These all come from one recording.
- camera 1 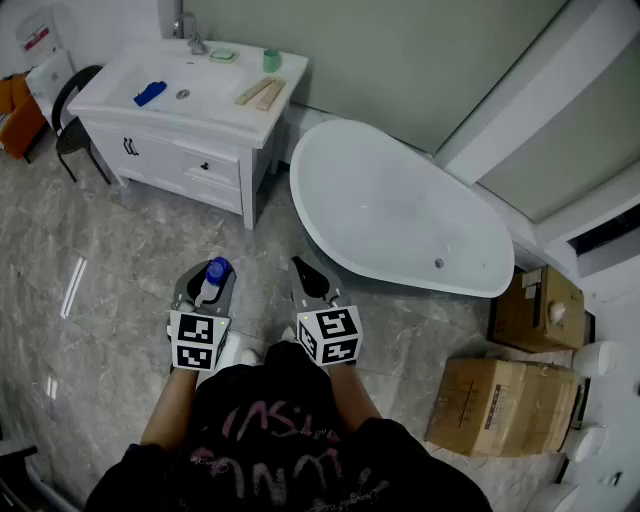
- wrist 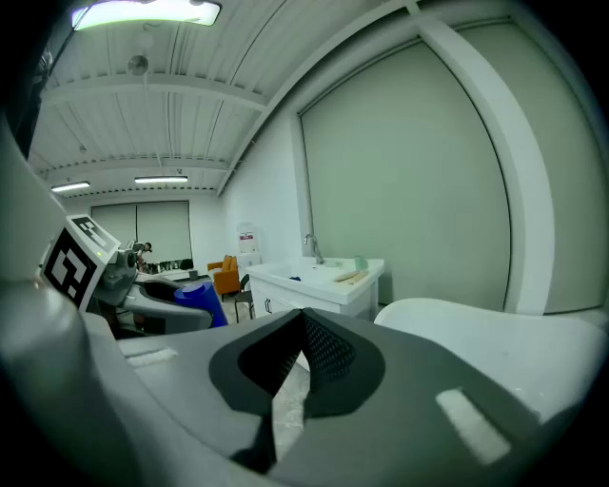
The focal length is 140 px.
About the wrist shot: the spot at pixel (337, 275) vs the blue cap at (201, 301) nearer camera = blue cap at (201, 301)
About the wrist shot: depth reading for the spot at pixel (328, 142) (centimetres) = 121
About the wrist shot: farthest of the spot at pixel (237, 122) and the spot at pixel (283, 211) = spot at pixel (237, 122)
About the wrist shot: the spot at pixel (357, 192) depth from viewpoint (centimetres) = 107
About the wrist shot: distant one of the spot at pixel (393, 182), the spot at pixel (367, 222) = spot at pixel (367, 222)
